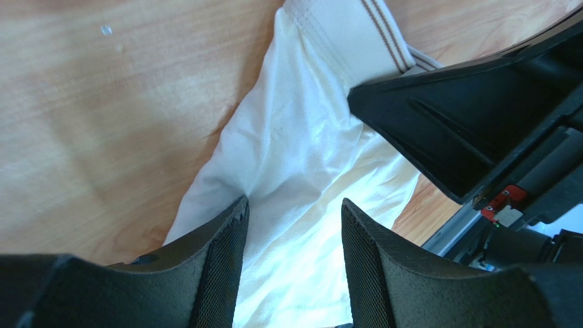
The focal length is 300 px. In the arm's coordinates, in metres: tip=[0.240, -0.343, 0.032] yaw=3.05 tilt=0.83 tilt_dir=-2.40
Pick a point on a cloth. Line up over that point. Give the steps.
Cloth: at (300, 157)
Spot straight below the gripper: (277, 194)
Gap right in the picture ≈ 0.014 m
Gap up in the picture ≈ 0.019 m
Picture right, in the arm's axes = (cos(yaw), sin(yaw)) = (cos(3.05), sin(3.05)) = (-0.996, 0.091)
Picture up, in the arm's axes = (-sin(yaw), cos(yaw)) = (-0.091, -0.996)
Move = gap right × picture right + gap up × picture up = 0.014 × (-0.996, 0.091) + 0.019 × (-0.091, -0.996) = (-0.016, -0.018) m
New position = tip + move = (0.240, -0.343) + (-0.016, -0.018) = (0.224, -0.361) m
Distance to move = √((-0.016)² + (-0.018)²) = 0.024 m
Lined up before moving (within 0.02 m)? 0.024 ≥ 0.02, so no
